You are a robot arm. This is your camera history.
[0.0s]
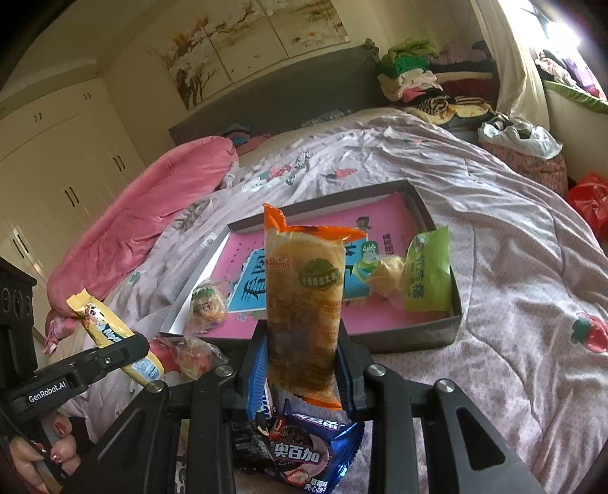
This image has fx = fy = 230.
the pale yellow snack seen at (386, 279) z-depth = 7.2 inches.
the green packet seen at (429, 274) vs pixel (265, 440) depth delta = 1.5 inches.
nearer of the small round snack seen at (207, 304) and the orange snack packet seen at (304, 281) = The orange snack packet.
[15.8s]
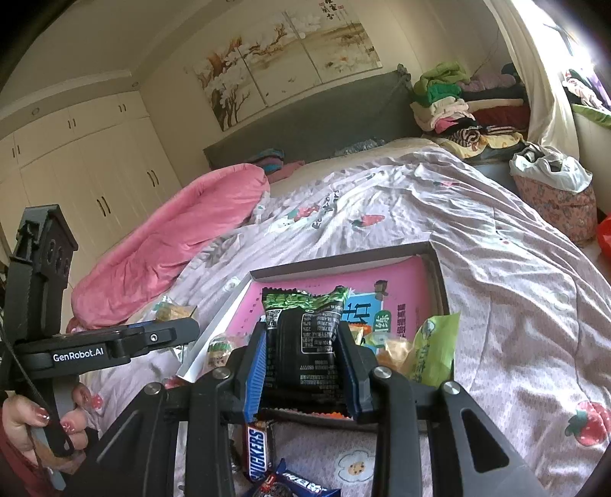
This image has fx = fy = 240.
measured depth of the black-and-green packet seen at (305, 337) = 4.2 inches.
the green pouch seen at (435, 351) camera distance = 6.0 inches.
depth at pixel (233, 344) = 10.7 inches.
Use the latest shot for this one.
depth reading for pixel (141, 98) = 80.6 inches.
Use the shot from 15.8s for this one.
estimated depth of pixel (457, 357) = 6.8 inches.
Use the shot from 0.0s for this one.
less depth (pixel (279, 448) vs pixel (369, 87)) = Pixel (279, 448).
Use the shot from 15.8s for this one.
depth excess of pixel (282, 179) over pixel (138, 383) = 57.4 inches.
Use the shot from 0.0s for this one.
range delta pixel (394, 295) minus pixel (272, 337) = 3.0 inches.
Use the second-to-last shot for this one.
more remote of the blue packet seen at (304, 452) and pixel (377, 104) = Pixel (377, 104).
